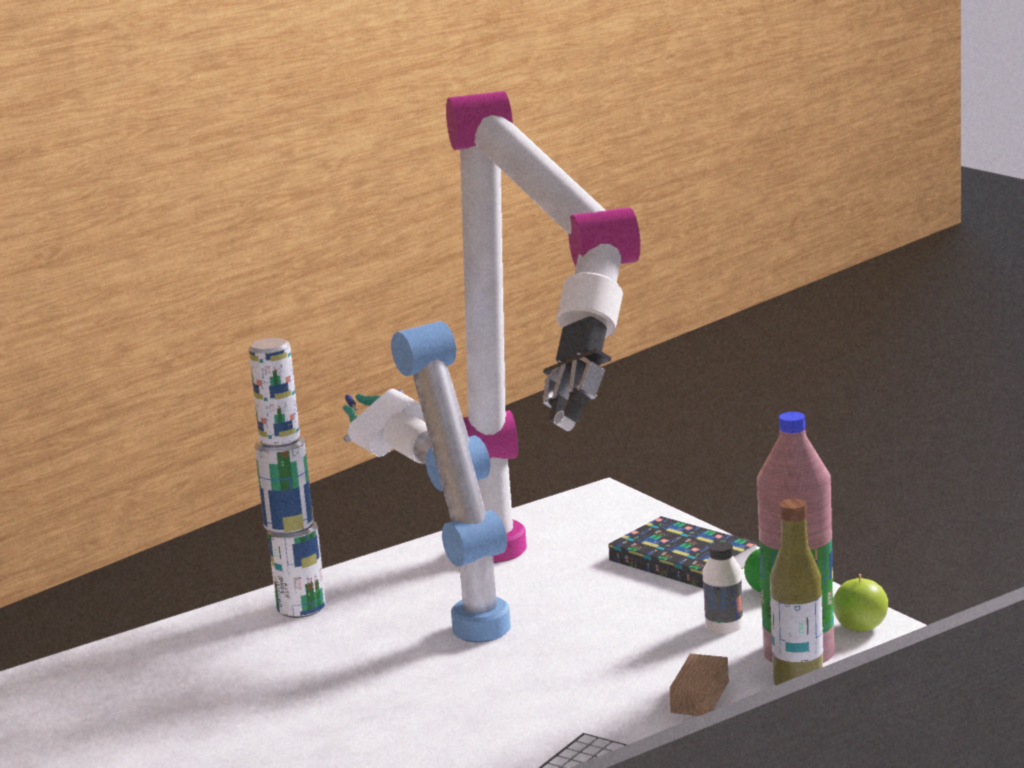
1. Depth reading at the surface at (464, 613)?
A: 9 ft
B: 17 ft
A: 9 ft
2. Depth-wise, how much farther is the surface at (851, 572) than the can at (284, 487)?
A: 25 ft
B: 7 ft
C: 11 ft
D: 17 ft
B: 7 ft
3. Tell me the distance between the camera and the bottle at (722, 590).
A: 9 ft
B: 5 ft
A: 9 ft
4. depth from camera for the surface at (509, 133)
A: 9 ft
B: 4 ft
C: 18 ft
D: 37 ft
A: 9 ft
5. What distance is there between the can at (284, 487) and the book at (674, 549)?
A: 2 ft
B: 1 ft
A: 2 ft
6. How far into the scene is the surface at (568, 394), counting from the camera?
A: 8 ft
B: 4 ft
A: 8 ft
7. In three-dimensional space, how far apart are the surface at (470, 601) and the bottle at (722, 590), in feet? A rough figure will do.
1 ft
